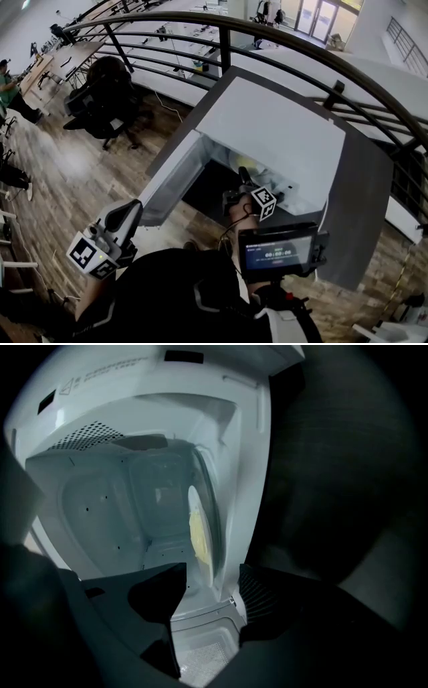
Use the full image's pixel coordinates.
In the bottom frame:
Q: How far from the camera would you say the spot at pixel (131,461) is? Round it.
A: 21cm
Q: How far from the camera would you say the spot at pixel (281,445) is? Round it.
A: 7cm
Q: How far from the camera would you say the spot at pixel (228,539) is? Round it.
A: 10cm
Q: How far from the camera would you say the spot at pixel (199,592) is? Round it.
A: 20cm
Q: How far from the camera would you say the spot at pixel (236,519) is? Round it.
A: 9cm
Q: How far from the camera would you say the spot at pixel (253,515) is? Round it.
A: 9cm
